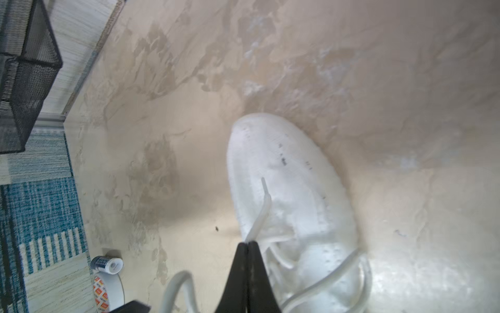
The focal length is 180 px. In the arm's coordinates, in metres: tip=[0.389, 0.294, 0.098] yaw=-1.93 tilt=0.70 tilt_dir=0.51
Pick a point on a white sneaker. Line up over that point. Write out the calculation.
White sneaker: at (302, 225)
Going straight down, the gripper lands at: (277, 224)
Gap right in the picture ≈ 0.019 m
Gap up in the picture ≈ 0.002 m
Picture right, in the arm's axes = (cos(yaw), sin(yaw)) = (cos(-1.93), sin(-1.93)) = (-0.352, -0.936)
Picture up, in the arm's axes = (-sin(yaw), cos(yaw)) = (0.936, -0.352)
Move = gap right × picture right + gap up × picture up = 0.019 × (-0.352, -0.936) + 0.002 × (0.936, -0.352) = (-0.005, -0.018) m
Goal = tip + move = (0.389, 0.294) + (-0.005, -0.018) = (0.384, 0.276) m
Distance to move = √((-0.005)² + (-0.018)²) = 0.019 m
Lined up before the move (within 0.02 m)? 0.019 < 0.02, so yes
